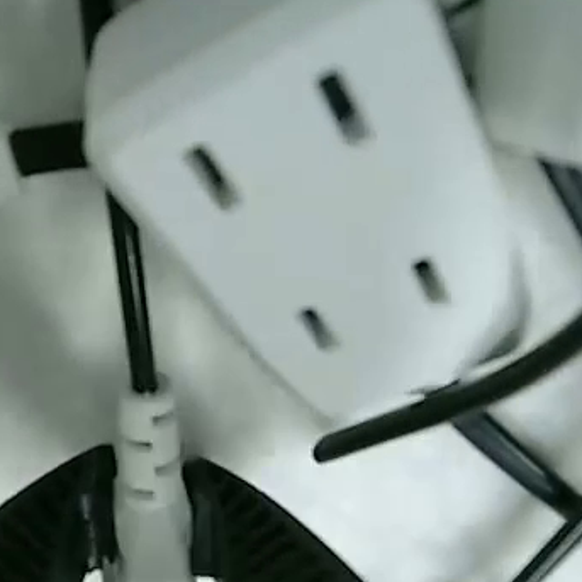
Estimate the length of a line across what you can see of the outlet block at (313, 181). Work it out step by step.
Real size ≈ 2.9 cm
Edge pixels: (158, 238), (477, 122)
Size in the image = sqrt((477 - 158)^2 + (238 - 122)^2) = 339 px
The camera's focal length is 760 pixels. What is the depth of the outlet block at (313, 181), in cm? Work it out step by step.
Depth = focal length * real size / size in the image = 760 * 2.9 / 339 = 6.5 cm
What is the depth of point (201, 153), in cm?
6.8
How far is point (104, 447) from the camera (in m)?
0.118
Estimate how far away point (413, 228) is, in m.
0.071
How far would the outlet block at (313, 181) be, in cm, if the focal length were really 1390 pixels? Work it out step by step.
Depth = focal length * real size / size in the image = 1390 * 2.9 / 339 = 11.9 cm
